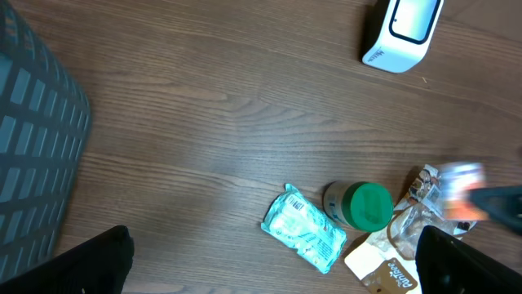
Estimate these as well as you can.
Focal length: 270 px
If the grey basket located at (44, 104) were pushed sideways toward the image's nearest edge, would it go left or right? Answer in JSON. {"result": "left"}
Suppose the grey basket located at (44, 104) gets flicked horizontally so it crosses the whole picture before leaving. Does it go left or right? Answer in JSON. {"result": "right"}
